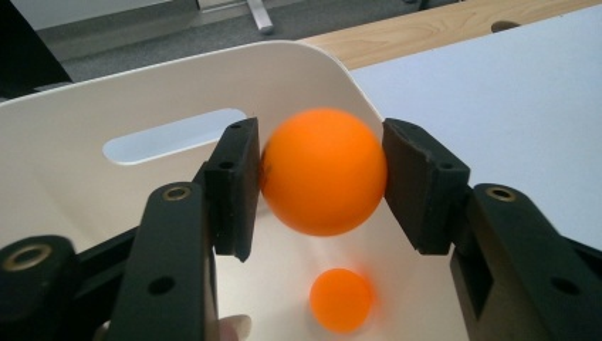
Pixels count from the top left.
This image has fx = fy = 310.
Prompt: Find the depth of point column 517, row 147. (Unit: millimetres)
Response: 299 mm or so.

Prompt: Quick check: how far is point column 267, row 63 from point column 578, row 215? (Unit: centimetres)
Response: 29.0 cm

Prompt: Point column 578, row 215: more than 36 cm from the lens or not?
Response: no

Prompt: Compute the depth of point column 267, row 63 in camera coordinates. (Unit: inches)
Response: That's 6.3 in.

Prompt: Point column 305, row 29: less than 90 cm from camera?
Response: no

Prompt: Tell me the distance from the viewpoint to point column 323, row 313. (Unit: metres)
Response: Roughly 0.211 m from the viewpoint.

